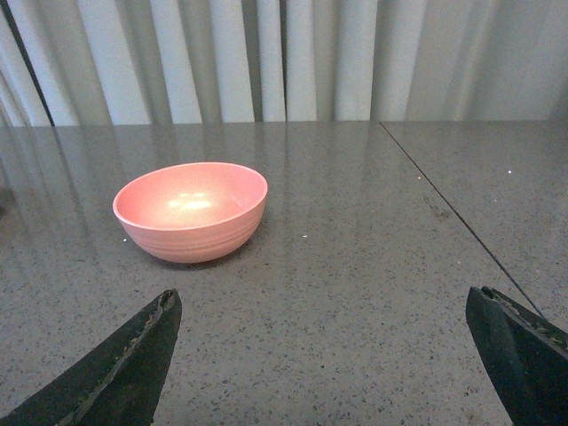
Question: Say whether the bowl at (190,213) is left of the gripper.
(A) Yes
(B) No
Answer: (A) Yes

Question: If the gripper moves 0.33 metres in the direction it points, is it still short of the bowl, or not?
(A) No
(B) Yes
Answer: (A) No

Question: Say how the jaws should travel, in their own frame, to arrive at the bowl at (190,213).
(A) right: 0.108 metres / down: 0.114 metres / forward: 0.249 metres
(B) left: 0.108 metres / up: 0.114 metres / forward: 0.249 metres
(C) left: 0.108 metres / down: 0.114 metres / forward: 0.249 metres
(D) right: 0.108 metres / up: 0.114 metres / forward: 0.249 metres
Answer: (C) left: 0.108 metres / down: 0.114 metres / forward: 0.249 metres

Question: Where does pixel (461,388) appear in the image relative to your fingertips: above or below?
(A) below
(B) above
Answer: (A) below

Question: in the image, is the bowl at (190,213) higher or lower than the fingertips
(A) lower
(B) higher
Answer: (B) higher

